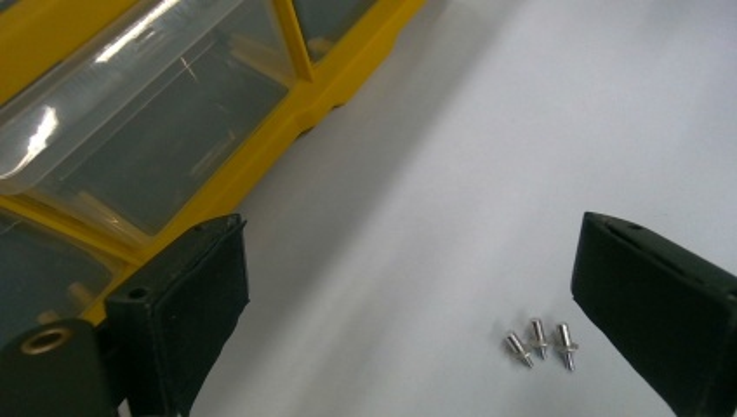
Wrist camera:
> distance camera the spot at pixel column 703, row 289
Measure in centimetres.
6.3 cm
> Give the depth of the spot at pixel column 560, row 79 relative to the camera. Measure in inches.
8.7 in
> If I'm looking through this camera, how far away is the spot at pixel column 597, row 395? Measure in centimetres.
15.2 cm
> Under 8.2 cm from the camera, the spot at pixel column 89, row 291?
no
